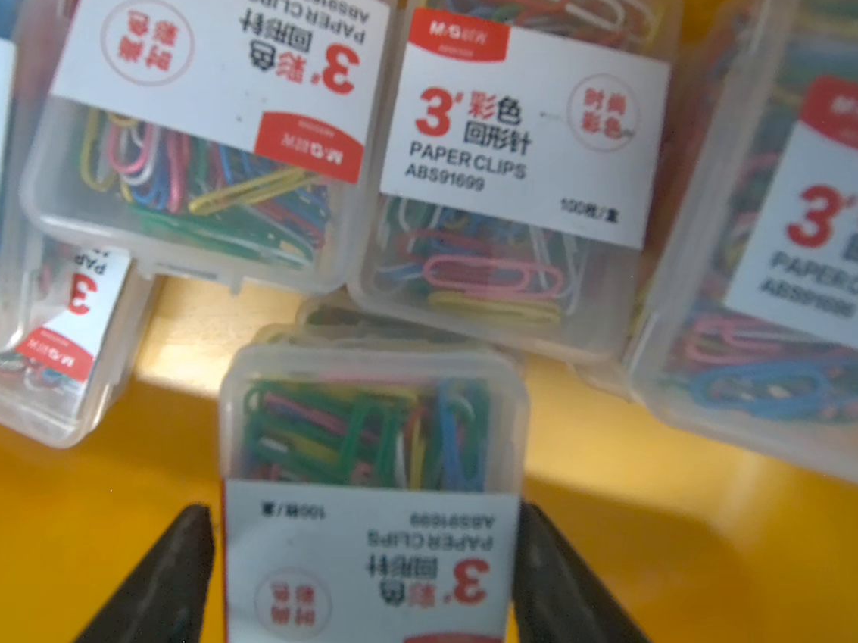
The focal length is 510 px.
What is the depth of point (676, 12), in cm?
9.2
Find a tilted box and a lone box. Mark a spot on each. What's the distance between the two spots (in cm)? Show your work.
Tilted box: pixel (202, 201), depth ~ 8.6 cm
Lone box: pixel (372, 439), depth ~ 7.9 cm
Difference in the image plane ~ 4.5 cm
Depth difference = 8.6 - 7.9 = 0.7 cm
Straight-line distance = sqrt(difference in the image plane**2 + depth difference**2) = sqrt(4.5**2 + 0.7**2) = 4.6 cm
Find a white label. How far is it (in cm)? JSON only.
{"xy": [522, 138], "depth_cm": 9.0}
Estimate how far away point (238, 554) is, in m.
0.079
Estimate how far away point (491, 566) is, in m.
0.080
